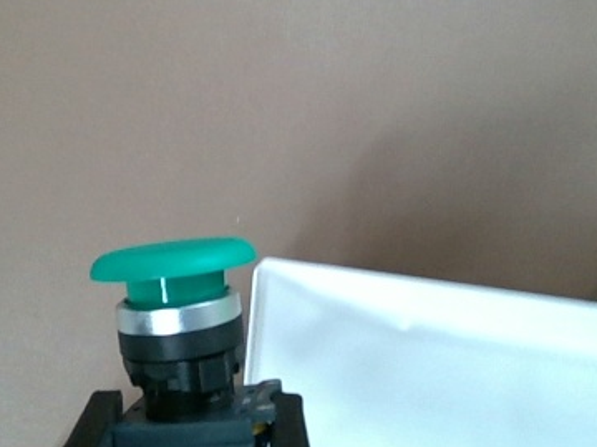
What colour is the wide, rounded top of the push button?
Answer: The rounded top is green.
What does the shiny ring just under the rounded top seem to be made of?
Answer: Metal, by the look of it
For this image, determine the depth of the green cap at 173,260. Measure in cm. Digits only.
Answer: 14.5
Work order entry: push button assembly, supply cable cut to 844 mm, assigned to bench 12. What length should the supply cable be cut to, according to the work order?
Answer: The supply cable should be cut to 844 mm.
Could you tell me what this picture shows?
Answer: It shows a green mushroom-shaped push button with a silver ring and a black base, next to a white, smooth tray-like object against a plain brownish surface.
